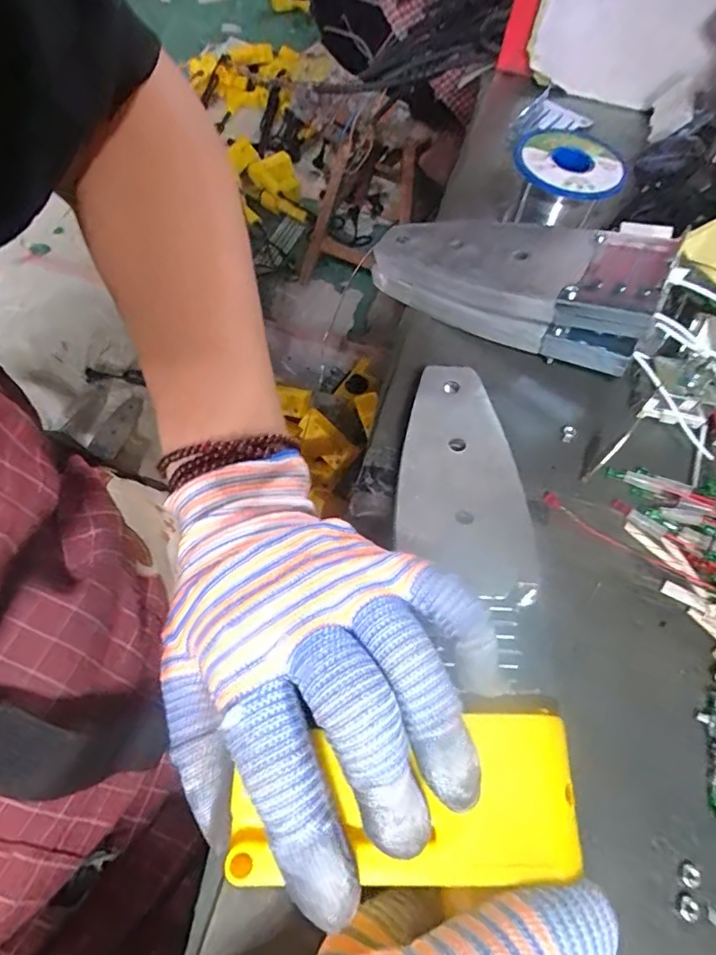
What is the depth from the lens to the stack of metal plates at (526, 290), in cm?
31.9
